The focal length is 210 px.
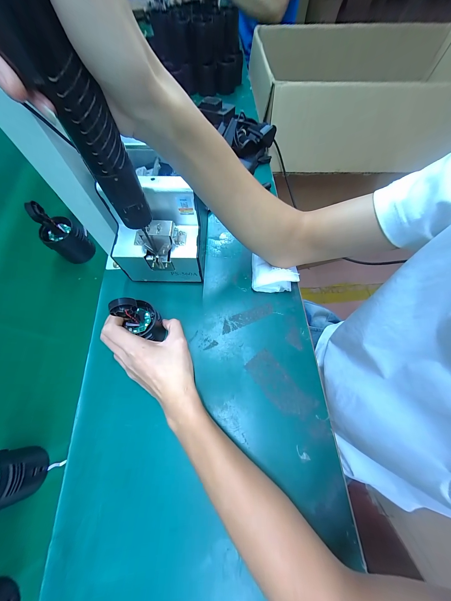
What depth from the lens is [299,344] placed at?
12.80 inches

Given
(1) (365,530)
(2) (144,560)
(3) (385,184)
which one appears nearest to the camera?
(2) (144,560)

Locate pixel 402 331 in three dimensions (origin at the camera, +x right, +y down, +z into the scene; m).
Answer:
(0.226, 0.040, 0.262)

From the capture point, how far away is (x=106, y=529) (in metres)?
0.24

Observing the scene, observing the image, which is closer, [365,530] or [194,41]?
[365,530]

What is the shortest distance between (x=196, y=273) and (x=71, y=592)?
1.272 ft

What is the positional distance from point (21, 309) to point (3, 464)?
613 mm

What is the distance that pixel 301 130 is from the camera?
57.8 cm

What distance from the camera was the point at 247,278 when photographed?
372mm

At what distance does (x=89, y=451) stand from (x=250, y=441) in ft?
0.69

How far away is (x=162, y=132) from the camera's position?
15.7cm

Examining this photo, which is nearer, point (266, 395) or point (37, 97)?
point (37, 97)

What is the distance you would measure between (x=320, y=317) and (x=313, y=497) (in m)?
0.39

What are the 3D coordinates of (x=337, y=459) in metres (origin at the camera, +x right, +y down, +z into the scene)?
(0.145, 0.206, 0.267)

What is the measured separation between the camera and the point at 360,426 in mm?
259

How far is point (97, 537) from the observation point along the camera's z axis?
0.23 meters

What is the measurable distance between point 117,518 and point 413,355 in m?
0.41

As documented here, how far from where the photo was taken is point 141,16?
0.82 m

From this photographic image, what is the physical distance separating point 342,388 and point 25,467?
1.403 ft

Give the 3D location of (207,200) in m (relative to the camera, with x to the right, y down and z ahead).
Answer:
(-0.020, -0.111, 0.228)

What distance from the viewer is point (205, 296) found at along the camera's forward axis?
1.198ft

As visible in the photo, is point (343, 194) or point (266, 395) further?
point (343, 194)

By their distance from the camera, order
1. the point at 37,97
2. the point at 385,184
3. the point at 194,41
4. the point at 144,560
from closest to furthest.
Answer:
1. the point at 37,97
2. the point at 144,560
3. the point at 194,41
4. the point at 385,184
